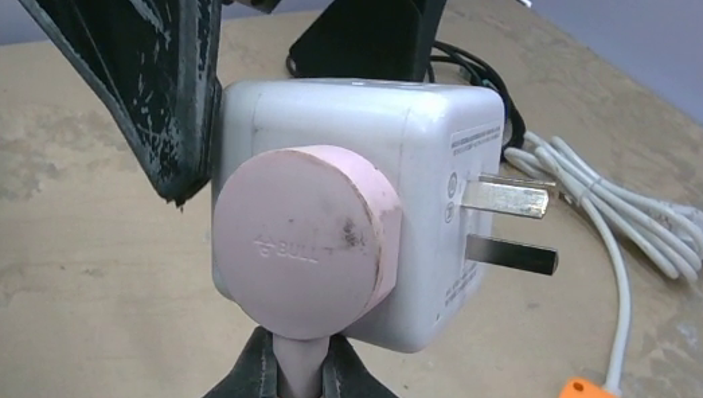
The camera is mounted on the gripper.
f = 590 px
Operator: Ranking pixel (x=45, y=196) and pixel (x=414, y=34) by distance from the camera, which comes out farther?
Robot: pixel (x=45, y=196)
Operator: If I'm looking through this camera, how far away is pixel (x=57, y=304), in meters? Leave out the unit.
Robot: 0.362
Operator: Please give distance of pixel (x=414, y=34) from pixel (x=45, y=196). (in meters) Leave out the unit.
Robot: 0.348
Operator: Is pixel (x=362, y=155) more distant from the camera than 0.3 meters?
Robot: no
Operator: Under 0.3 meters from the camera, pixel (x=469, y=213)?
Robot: yes
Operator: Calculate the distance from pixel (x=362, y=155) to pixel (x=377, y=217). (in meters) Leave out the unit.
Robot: 0.018
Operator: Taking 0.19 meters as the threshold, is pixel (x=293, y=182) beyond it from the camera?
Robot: no
